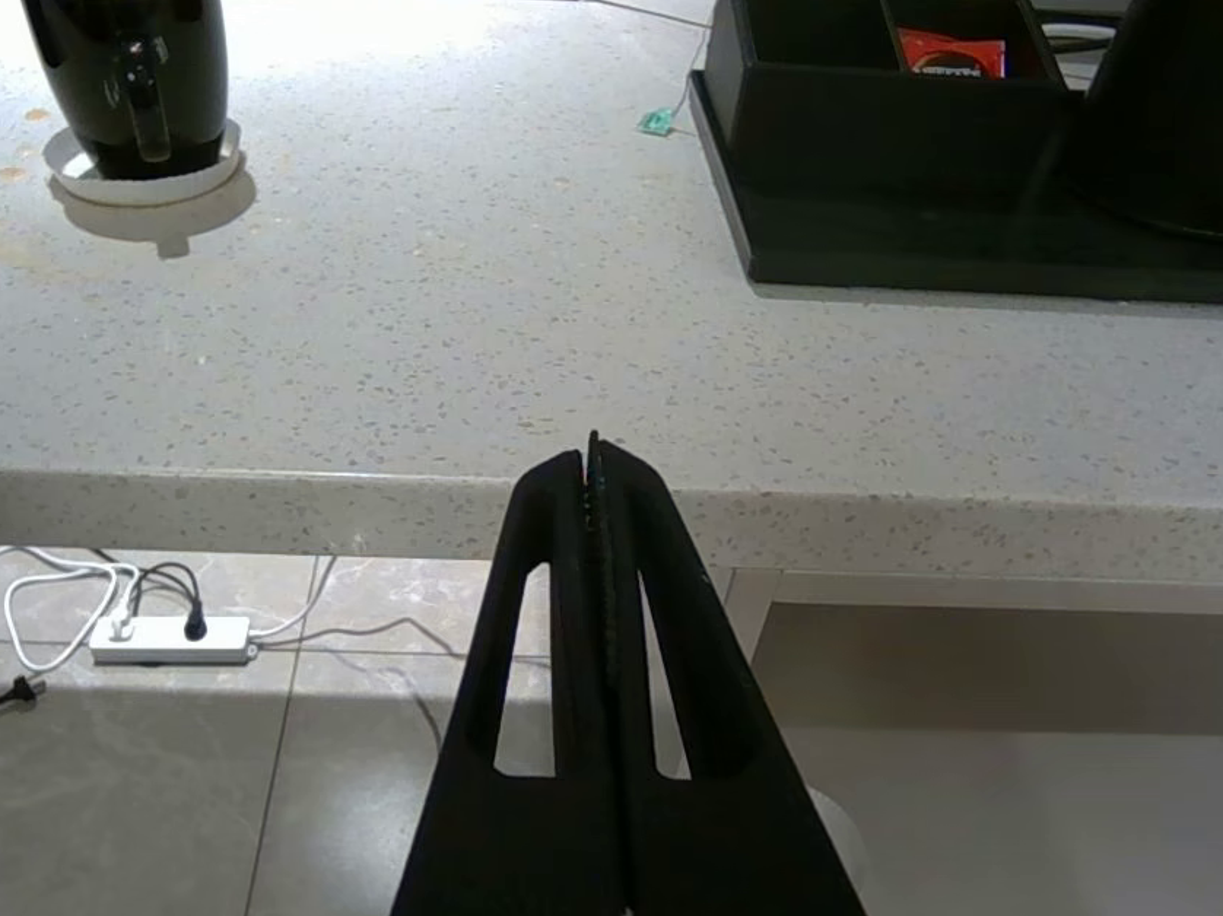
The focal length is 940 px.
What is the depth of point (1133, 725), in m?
0.710
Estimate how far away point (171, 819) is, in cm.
112.4
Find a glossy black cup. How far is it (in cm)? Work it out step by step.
Position in the image: (133, 43)
Endpoints: (50, 83), (225, 83)
Size in pixels = 225 - 50 = 175 px
Physical size ≈ 7.9 cm
Depth = focal length × physical size / size in pixels = 940 × 7.9 / 175 = 42.4 cm
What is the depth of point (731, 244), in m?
0.427
